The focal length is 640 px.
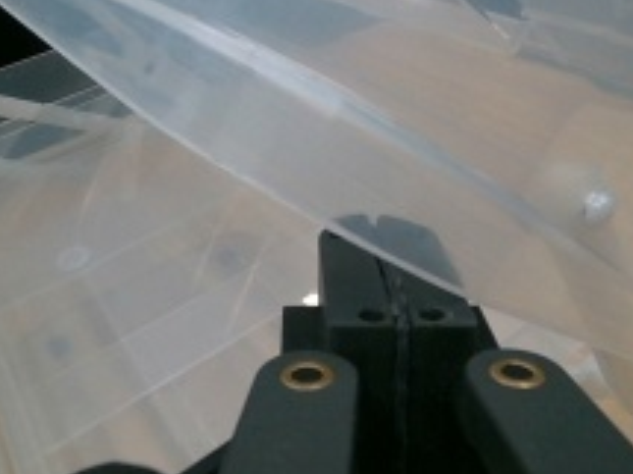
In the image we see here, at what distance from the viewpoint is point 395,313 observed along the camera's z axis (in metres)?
0.083

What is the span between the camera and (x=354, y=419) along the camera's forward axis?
0.063m

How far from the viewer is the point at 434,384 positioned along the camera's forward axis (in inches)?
3.11

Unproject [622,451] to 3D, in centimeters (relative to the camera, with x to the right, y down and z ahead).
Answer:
(2.8, 2.0, 5.8)

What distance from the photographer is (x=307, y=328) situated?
8.8 centimetres

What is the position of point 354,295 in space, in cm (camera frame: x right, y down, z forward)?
(0.5, 0.8, 8.5)

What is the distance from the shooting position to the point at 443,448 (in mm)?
79

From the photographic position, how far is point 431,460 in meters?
0.079

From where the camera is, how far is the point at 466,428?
0.070 meters

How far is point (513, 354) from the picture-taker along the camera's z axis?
74 mm

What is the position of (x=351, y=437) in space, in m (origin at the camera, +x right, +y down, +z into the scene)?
(0.003, 0.019, 0.061)

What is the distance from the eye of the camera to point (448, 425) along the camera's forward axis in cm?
7.9
